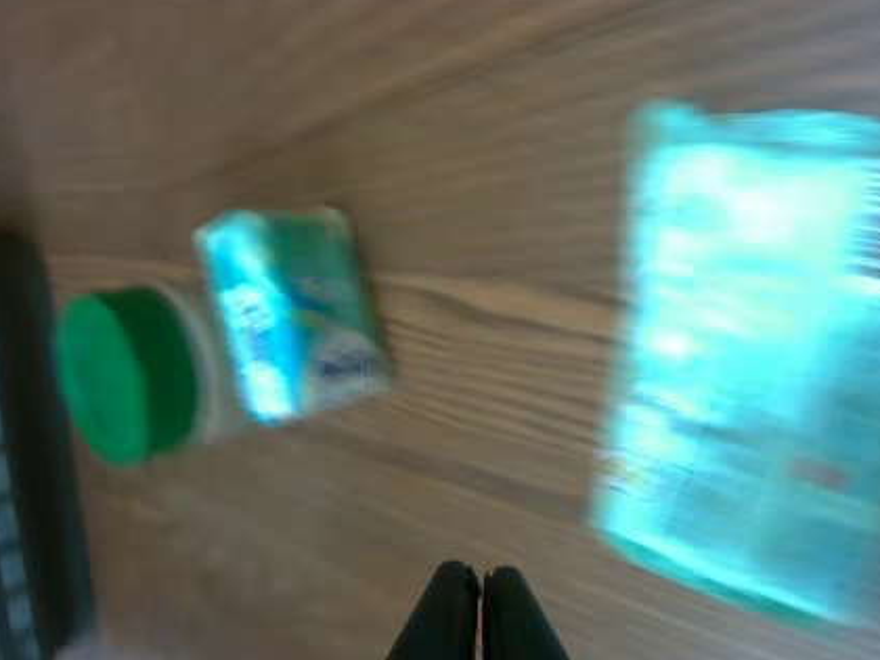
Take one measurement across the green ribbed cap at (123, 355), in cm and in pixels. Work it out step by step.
Real size: about 6.1 cm
Edges: (111, 292), (144, 458)
Size in the image = sqrt((144 - 111)^2 + (458 - 292)^2) = 169 px
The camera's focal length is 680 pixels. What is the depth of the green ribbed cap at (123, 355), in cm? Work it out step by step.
Distance from the camera = focal length * real size / size in the image = 680 * 6.1 / 169 = 24.5 cm
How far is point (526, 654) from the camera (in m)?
0.07
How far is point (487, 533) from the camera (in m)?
0.26
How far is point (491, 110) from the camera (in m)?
0.23
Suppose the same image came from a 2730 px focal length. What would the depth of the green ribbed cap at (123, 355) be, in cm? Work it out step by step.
Distance from the camera = focal length * real size / size in the image = 2730 * 6.1 / 169 = 98.5 cm
